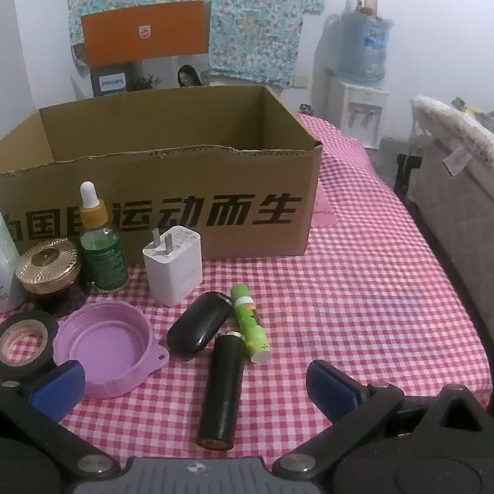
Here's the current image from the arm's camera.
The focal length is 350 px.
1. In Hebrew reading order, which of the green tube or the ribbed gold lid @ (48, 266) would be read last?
The ribbed gold lid.
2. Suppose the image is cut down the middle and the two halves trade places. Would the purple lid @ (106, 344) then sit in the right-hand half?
Yes.
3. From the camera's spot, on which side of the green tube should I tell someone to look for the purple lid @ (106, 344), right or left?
Left.
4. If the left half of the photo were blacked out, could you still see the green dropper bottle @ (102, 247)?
No.
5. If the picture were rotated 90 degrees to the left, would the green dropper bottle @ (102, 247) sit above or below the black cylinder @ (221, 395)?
Below.
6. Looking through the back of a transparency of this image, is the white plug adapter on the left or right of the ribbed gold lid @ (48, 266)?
Left.
